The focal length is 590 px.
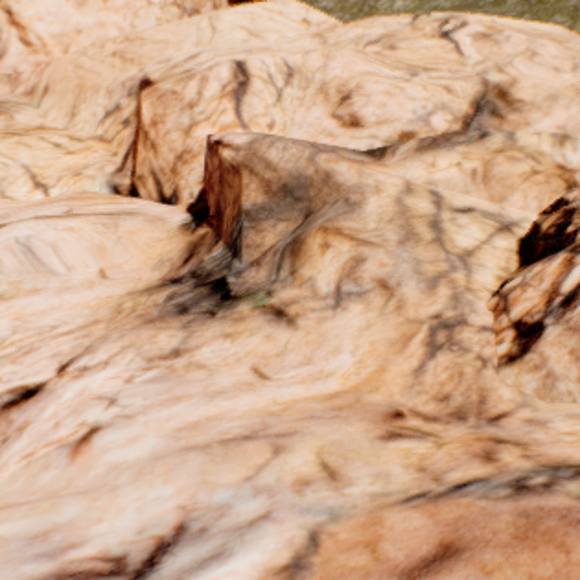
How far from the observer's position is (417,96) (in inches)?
493

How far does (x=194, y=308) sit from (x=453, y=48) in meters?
10.3

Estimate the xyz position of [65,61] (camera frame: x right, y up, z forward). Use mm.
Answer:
(-9185, 9449, 24309)

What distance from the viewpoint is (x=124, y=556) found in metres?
3.47

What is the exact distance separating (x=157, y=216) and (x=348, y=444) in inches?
357

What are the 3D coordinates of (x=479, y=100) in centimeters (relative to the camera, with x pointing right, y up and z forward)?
(423, 423, 1267)

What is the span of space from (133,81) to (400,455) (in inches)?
676

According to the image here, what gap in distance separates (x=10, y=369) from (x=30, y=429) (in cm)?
197

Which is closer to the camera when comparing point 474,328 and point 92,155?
point 474,328

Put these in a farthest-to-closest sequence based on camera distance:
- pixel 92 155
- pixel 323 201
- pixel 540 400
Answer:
pixel 92 155, pixel 323 201, pixel 540 400

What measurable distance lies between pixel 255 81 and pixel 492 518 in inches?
492

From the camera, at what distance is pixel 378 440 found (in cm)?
479

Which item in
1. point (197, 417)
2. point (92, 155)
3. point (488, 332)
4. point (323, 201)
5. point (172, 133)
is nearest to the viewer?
point (197, 417)

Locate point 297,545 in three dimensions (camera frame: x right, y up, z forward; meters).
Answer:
(0.05, -1.41, 3.34)

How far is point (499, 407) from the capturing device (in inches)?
204

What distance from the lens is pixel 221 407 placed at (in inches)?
233

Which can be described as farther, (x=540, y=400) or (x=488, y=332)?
(x=488, y=332)

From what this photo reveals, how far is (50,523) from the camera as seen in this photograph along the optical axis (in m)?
4.02

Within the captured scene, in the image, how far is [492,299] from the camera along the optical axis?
660cm

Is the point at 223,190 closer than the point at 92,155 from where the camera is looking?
Yes

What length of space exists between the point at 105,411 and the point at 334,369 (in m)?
2.41

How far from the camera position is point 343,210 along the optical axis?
29.0 ft

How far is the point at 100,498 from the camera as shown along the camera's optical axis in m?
4.35
